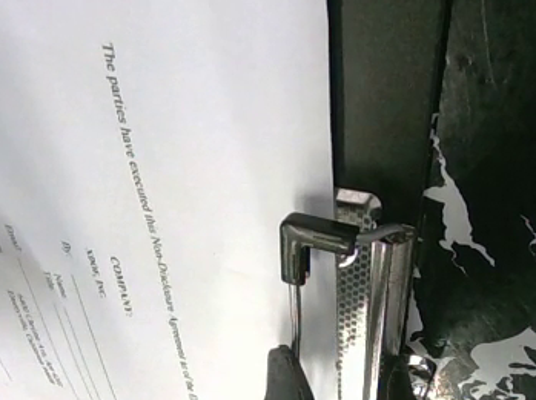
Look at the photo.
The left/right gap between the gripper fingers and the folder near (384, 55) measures 0.6 centimeters right.
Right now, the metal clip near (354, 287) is 2.4 centimeters from the gripper tips.
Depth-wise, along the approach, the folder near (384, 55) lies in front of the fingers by 1.9 centimeters.
